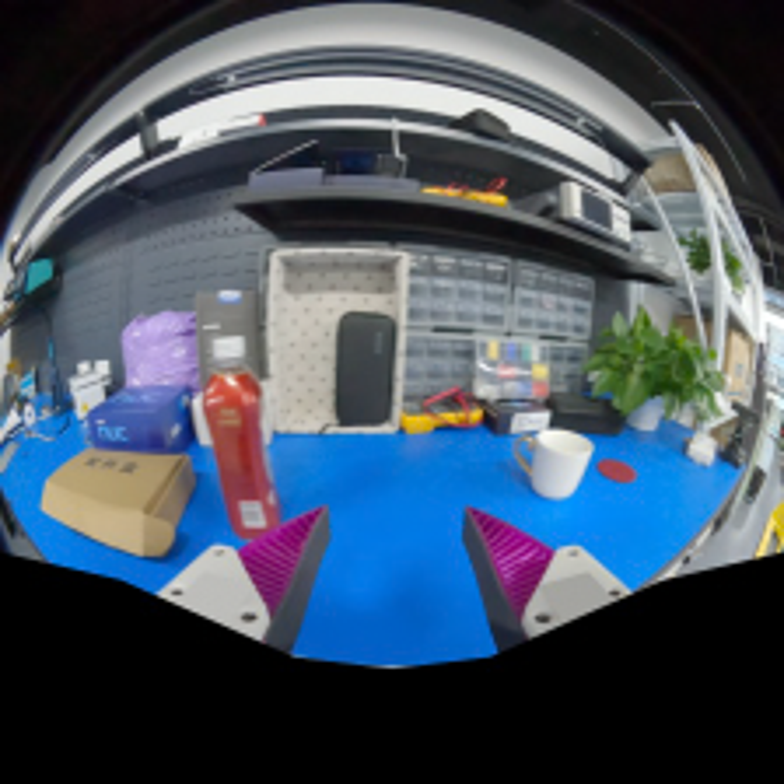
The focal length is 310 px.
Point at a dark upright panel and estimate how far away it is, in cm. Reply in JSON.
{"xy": [365, 369], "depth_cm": 56.9}
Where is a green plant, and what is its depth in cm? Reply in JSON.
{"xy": [649, 365], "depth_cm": 48.0}
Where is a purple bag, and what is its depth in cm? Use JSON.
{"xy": [162, 348], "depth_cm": 50.2}
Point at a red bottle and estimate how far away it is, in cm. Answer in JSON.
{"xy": [239, 449], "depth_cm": 25.8}
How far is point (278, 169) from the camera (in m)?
0.481
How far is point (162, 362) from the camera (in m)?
0.505
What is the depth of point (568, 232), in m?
0.484
